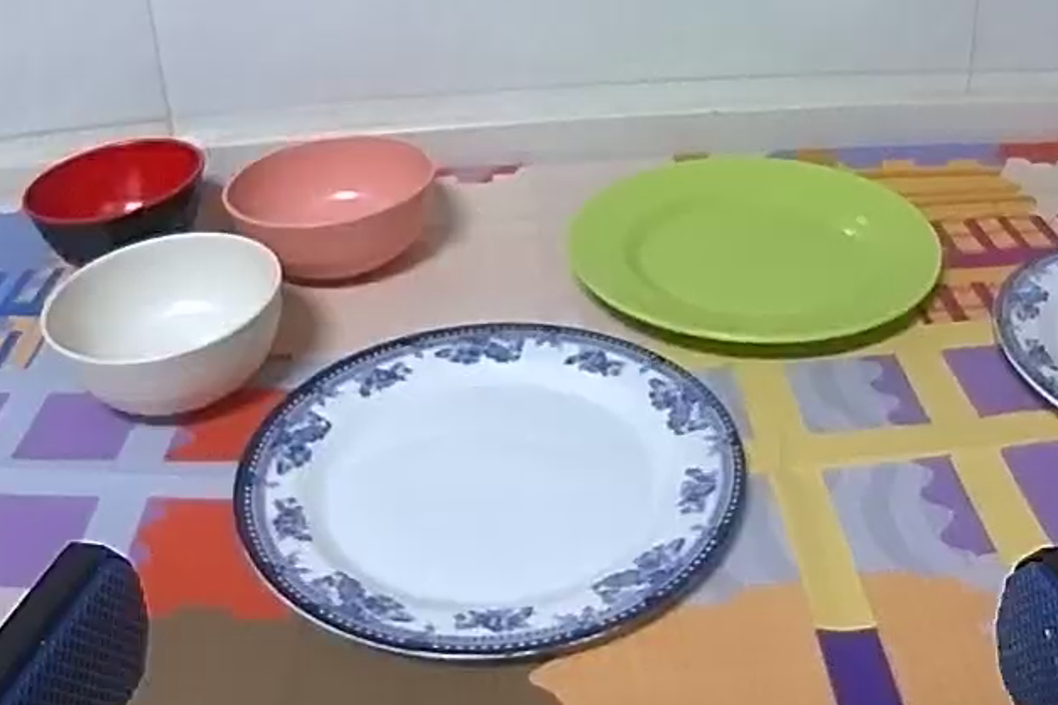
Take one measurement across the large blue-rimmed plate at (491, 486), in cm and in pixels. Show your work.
Actual span ≈ 20.7 cm
Edge pixels: (233, 492), (748, 492)
Span in the image = 748 - 233 = 515 px
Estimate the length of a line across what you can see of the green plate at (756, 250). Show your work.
Actual span ≈ 20.3 cm
Edge pixels: (567, 255), (942, 255)
Span in the image = 942 - 567 = 375 px
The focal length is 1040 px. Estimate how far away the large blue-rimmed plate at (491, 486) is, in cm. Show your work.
Depth = focal length · actual span / span in the image = 1040 · 20.7 / 515 = 41.8 cm
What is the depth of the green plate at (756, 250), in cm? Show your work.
Depth = focal length · actual span / span in the image = 1040 · 20.3 / 375 = 56.3 cm
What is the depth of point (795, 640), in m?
0.339
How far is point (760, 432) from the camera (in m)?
0.446
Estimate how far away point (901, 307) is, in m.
0.499
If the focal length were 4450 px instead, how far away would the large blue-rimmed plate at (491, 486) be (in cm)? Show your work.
Depth = focal length · actual span / span in the image = 4450 · 20.7 / 515 = 178.9 cm
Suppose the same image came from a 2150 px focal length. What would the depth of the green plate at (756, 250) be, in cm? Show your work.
Depth = focal length · actual span / span in the image = 2150 · 20.3 / 375 = 116.4 cm
